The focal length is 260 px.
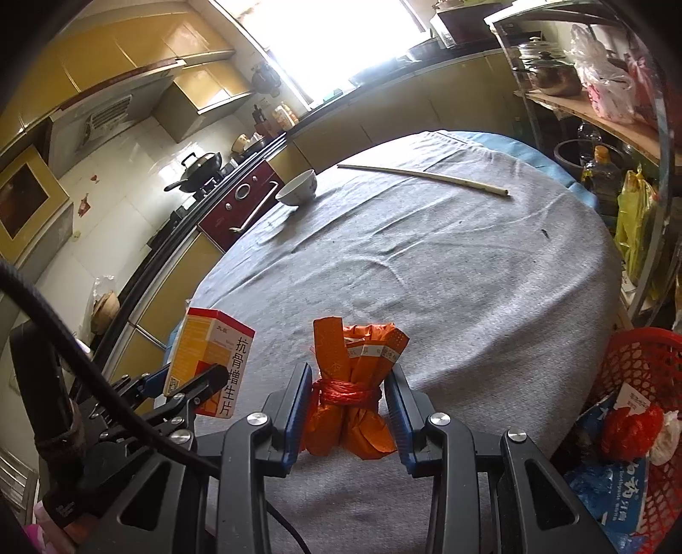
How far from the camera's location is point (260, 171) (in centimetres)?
112.3

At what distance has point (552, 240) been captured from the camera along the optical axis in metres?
0.178

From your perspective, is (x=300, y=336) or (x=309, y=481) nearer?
(x=309, y=481)

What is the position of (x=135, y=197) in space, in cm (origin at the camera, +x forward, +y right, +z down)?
(102.5, -116.4, -57.4)

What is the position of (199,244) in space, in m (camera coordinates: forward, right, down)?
(0.814, -0.519, -0.200)

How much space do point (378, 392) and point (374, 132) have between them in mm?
1540

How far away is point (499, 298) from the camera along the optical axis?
7.39 inches

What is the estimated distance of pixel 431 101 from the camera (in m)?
1.046

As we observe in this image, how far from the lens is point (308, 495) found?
16.6 cm

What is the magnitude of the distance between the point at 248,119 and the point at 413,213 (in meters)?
2.180

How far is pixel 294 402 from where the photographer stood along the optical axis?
3.61 inches

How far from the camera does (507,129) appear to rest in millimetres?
1013

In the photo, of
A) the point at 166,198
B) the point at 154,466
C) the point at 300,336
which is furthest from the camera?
the point at 166,198

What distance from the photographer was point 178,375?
16.9 centimetres

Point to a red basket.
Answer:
(630,384)

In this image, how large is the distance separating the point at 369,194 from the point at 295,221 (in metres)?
0.194

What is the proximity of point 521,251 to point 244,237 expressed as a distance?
2.462 ft

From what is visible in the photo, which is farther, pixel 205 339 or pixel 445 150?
pixel 445 150
